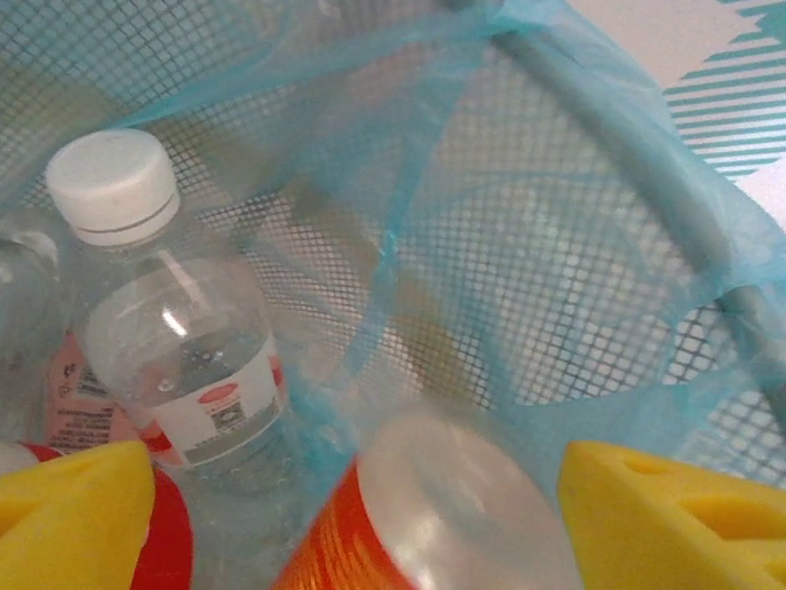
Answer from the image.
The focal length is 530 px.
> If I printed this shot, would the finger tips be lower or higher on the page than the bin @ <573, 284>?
Lower.
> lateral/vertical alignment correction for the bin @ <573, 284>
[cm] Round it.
Right: 5 cm, then up: 2 cm.
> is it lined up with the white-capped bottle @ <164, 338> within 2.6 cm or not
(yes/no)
No.
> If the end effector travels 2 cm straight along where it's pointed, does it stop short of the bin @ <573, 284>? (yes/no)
Yes.
